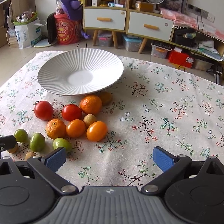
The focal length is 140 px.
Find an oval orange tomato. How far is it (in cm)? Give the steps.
Location: (97, 130)
Opposite edges: (86, 137), (106, 126)
Size in pixels = √((106 - 86)² + (137 - 126)²) = 23 px
Real size ≈ 3.8 cm
Distance = focal length · real size / size in pixels = 140 · 3.8 / 23 = 23.1 cm
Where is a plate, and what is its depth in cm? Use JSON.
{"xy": [80, 71], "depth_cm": 35.8}
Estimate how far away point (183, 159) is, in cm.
8.1
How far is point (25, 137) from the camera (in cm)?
22.1
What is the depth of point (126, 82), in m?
0.340
